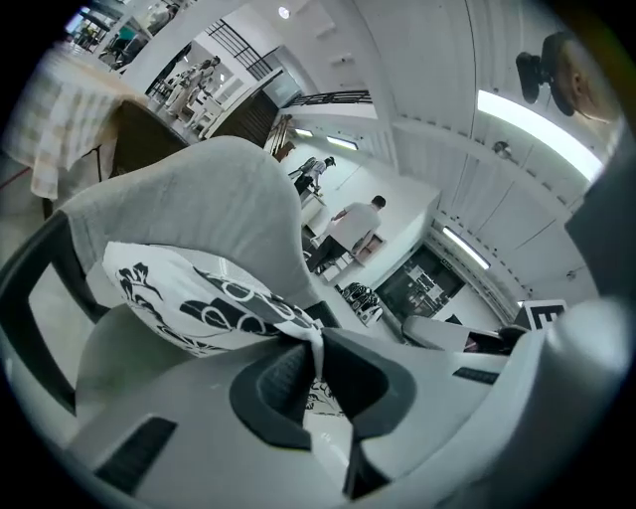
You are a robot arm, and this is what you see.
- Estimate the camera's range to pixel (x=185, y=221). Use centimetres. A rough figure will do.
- Around 22 cm.
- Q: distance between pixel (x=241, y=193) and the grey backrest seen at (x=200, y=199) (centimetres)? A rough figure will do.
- Around 8 cm.
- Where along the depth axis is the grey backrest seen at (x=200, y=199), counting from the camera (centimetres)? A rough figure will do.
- Around 22 cm.
